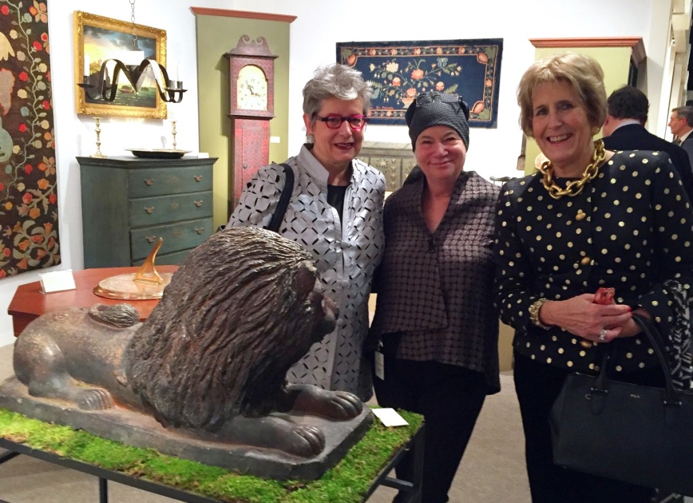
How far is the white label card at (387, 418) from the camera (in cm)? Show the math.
Edges: (371, 409), (408, 425)
Physical span: about 9.3 cm
Span in the image = sqrt((408 - 371)^2 + (425 - 409)^2) = 40 px
Focal length: about 620 px
Distance = focal length * physical span / span in the image = 620 * 9.3 / 40 = 144.2 cm
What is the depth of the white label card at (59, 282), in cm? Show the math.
Edges: (40, 283), (74, 278)
Physical span: about 15.1 cm
Span in the image = sqrt((74 - 40)^2 + (283 - 278)^2) = 34 px
Distance = focal length * physical span / span in the image = 620 * 15.1 / 34 = 275.4 cm
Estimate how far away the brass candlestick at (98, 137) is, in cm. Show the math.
Edges: (98, 116), (98, 157)
Physical span: about 30.9 cm
Span in the image = 157 - 116 = 41 px
Distance = focal length * physical span / span in the image = 620 * 30.9 / 41 = 467.3 cm
